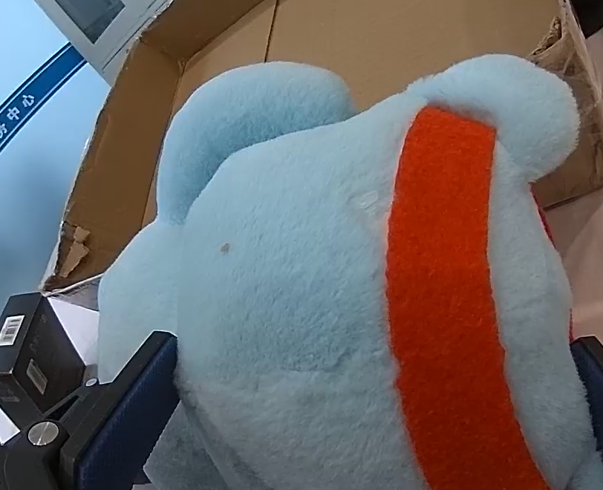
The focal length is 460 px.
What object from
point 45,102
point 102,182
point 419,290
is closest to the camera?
point 419,290

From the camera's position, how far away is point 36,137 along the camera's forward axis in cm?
129.4

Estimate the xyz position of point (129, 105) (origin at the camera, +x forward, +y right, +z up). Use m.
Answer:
(0.432, -0.180, 0.137)

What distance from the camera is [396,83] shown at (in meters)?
0.25

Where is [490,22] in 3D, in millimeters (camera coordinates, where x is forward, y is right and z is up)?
(215, 101, 122)

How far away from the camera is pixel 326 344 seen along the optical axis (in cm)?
8.5

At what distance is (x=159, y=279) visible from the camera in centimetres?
13.1

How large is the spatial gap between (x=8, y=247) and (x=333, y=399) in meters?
1.58

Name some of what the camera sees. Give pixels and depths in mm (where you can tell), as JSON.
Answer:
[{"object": "plush", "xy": [292, 335], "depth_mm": 88}, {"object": "box", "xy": [336, 0], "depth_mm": 326}, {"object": "orange band", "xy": [457, 320]}]

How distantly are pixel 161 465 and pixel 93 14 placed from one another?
1.45 metres

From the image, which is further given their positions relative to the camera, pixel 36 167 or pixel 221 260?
pixel 36 167

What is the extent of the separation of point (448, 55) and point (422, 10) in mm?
53

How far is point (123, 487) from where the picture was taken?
0.08 meters

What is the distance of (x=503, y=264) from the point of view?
81 millimetres

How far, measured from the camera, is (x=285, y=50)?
1.148ft

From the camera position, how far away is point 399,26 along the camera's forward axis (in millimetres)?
265

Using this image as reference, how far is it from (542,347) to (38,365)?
1.168 ft

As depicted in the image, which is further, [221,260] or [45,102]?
[45,102]
